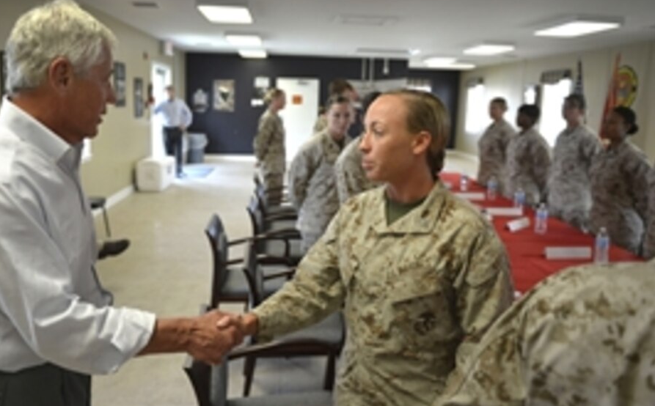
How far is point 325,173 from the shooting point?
11.9 feet

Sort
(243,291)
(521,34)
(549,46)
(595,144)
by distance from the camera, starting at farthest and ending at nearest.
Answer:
(549,46) → (521,34) → (595,144) → (243,291)

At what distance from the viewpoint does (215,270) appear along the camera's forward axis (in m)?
3.02

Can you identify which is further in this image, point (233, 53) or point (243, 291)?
point (233, 53)

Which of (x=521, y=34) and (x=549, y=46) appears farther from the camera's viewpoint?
(x=549, y=46)

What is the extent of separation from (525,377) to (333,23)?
7.47 meters

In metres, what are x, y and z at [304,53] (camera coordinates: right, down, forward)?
(-0.56, -3.56, 13.33)

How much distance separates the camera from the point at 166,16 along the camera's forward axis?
7.51 metres

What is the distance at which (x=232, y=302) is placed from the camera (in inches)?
123

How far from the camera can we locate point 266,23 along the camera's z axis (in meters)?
7.83

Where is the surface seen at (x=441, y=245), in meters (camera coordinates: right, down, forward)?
(0.26, 0.10, 1.29)

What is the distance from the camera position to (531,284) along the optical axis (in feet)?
8.36

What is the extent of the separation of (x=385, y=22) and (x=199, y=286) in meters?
4.48

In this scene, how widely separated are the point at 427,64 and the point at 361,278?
14331 mm

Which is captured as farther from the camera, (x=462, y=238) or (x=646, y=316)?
(x=462, y=238)

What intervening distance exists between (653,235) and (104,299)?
3.38 m

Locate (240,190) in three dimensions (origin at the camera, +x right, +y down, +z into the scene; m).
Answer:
(-1.47, -0.21, 9.48)

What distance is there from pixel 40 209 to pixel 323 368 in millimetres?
2394

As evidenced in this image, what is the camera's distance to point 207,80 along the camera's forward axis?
45.9 ft

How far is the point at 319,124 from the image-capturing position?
4874mm

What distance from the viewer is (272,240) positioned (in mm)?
4142

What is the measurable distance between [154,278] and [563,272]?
4.43m

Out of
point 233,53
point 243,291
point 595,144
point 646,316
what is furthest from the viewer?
point 233,53
